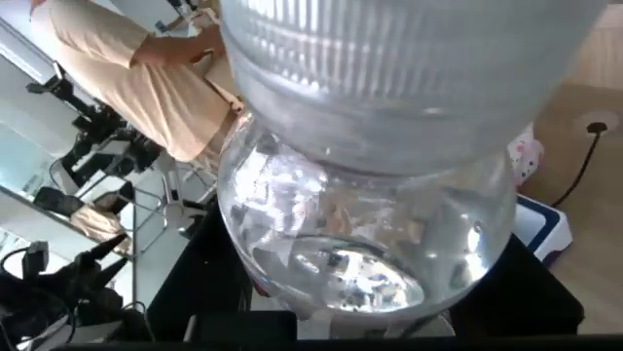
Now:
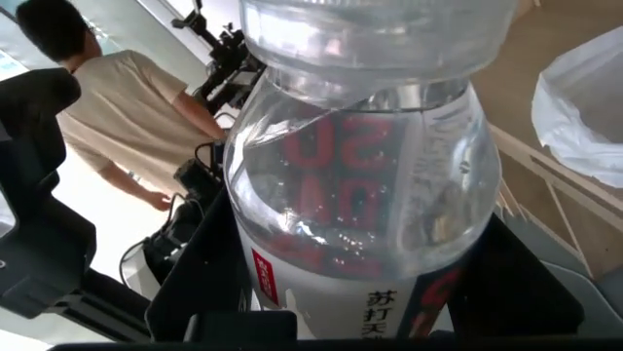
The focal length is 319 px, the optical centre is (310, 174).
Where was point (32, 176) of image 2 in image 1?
out of view
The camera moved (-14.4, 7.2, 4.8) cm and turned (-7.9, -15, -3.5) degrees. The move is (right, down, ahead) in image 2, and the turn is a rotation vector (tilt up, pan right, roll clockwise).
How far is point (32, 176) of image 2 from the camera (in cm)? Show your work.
Same point in image 1: out of view, so can't triangulate
Depth by eye ≈ 23.2 cm
